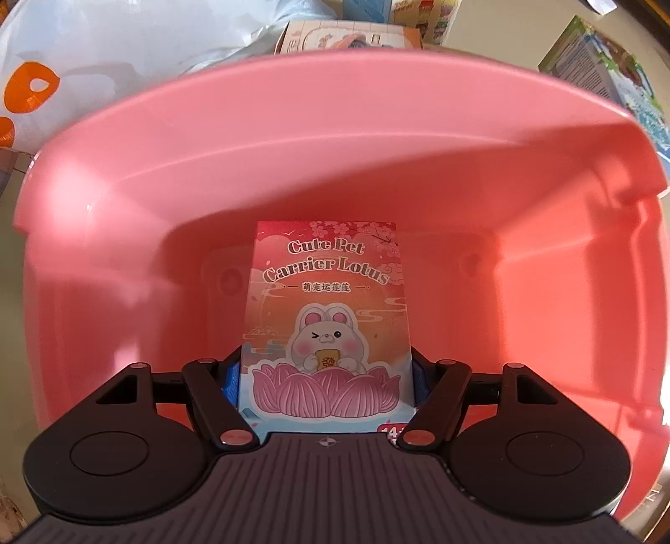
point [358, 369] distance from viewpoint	110 mm.
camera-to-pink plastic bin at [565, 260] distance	140 mm.
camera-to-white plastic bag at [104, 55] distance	107 mm.
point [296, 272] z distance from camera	122 mm.
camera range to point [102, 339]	113 mm.
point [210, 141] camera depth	103 mm.
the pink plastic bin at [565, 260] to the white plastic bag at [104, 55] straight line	288 mm.
